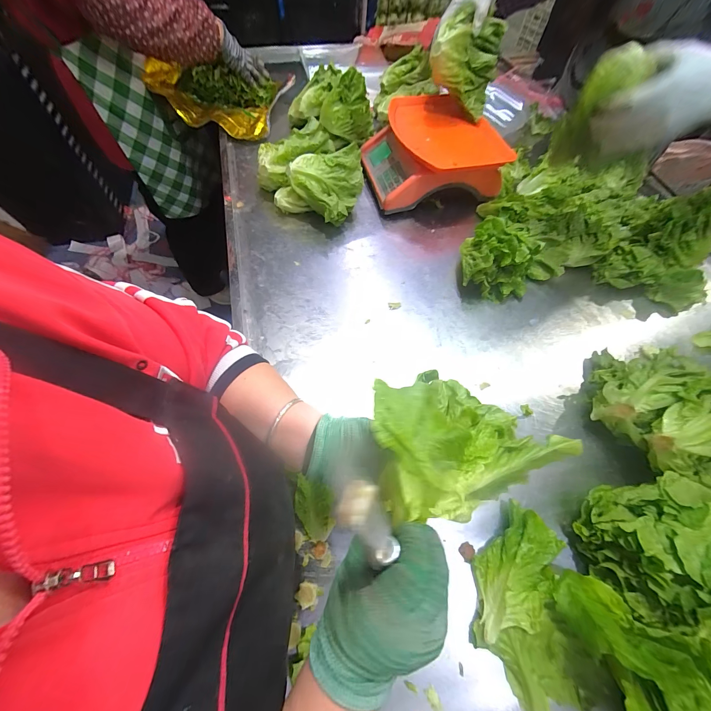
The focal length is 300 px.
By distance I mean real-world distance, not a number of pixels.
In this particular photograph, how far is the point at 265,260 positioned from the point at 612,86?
614 mm

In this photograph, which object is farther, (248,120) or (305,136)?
(248,120)

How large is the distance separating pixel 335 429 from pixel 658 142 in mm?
635

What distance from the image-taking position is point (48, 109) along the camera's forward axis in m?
1.362

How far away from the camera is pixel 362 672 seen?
191mm

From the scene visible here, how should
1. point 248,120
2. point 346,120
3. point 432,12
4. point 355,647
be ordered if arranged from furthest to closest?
point 432,12 → point 248,120 → point 346,120 → point 355,647

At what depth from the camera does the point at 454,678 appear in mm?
1066

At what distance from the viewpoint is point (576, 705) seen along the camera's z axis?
1.076 feet

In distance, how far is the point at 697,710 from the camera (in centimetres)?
23.7

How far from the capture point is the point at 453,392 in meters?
0.329

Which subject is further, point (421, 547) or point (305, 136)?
point (305, 136)

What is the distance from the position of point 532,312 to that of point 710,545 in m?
0.409

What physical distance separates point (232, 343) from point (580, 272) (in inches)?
28.67

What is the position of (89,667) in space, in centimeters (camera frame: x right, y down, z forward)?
(-11.6, 13.6, 13.2)

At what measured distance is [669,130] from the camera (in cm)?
43.5

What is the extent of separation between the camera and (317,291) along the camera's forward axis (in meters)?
0.606

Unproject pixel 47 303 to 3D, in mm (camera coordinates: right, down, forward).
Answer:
(-164, -28, 161)

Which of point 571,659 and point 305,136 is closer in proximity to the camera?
point 571,659

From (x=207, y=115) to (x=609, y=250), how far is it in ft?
3.551

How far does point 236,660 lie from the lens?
0.600ft

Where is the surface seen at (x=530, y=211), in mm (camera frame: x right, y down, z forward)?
(419, -346, 721)

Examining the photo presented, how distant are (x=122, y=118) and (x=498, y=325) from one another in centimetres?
111.3

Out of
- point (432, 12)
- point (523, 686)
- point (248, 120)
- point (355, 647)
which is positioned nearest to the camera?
point (355, 647)
